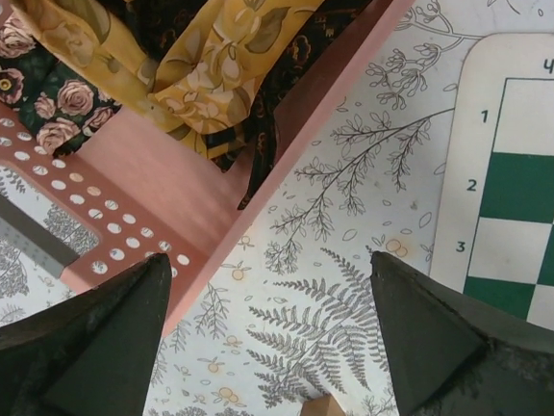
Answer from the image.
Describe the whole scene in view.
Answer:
A pink plastic basket with round holes in one side holds floral fabric in yellow and in dark colours with pink roses. To the right is part of a green and white checkered board with numbers along its edge. Both are on a white surface printed with plant drawings, and two dark gripper fingers reach in from the bottom of the view.
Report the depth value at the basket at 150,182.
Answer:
0.279m.
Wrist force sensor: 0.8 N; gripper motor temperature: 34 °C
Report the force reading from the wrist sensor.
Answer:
The wrist force sensor reads 0.8 N.
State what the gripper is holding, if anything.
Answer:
The gripper isn't holding anything; its fingers are apart with nothing gripped between them.
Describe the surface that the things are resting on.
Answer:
It is a white surface printed with line drawings of ferns, leafy branches and other plants.
